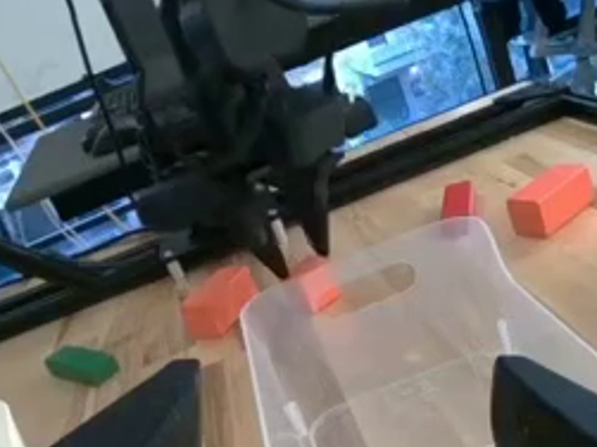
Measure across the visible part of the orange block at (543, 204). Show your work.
Real size ≈ 6.9 cm
Edge pixels: (513, 225), (589, 175)
Apparent size = √((589 − 513)² + (225 − 175)²) = 91 px
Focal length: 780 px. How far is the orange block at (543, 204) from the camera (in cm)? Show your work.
Depth = focal length × real size / apparent size = 780 × 6.9 / 91 = 59.1 cm
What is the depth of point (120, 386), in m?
0.57
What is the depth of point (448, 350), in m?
0.46
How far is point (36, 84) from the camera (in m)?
3.40
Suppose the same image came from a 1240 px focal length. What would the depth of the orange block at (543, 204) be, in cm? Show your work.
Depth = focal length × real size / apparent size = 1240 × 6.9 / 91 = 94.0 cm
